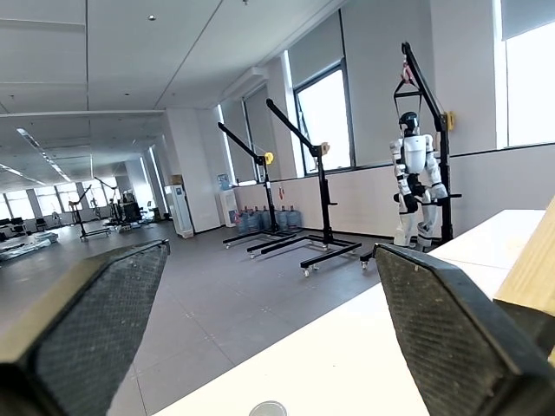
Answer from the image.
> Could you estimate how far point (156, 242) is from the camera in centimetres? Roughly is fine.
10 cm.
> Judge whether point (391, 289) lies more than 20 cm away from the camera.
No.
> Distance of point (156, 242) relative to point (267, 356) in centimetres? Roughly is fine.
42 cm.
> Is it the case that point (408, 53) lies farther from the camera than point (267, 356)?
Yes.
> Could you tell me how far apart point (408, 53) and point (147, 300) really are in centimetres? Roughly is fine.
223 cm.
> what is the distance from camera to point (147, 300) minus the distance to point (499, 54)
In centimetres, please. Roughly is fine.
-178 cm.
